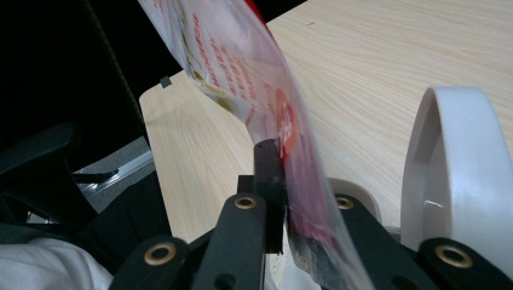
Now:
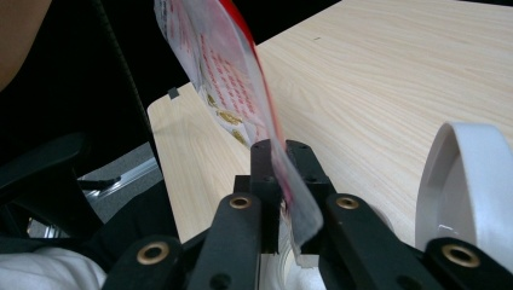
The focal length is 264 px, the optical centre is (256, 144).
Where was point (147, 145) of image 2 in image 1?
[143, 137]
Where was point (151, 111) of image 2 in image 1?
[143, 102]
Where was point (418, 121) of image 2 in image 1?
[411, 104]
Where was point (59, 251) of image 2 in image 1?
[53, 242]
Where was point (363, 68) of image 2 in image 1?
[357, 52]
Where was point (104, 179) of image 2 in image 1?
[102, 172]
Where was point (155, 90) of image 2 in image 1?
[146, 80]
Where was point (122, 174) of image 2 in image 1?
[120, 167]
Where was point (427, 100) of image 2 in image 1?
[422, 83]
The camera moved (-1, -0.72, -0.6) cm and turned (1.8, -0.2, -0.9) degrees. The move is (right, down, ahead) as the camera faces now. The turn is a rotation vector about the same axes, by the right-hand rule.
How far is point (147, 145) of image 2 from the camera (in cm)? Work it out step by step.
In image 1: (143, 137)
Lens distortion: small
Without the rotation = (143, 137) rotated by (-1.8, 0.2, 0.9) degrees = (144, 144)
Parallax in x = 144 - 147 = -3 px, too small to triangulate
Estimated depth ≈ 153.7 cm
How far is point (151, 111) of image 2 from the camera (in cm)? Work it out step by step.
In image 1: (143, 102)
Lens distortion: small
Without the rotation = (143, 102) rotated by (-1.8, 0.2, 0.9) degrees = (145, 109)
Parallax in x = 145 - 151 = -6 px, too small to triangulate
Estimated depth ≈ 54.7 cm
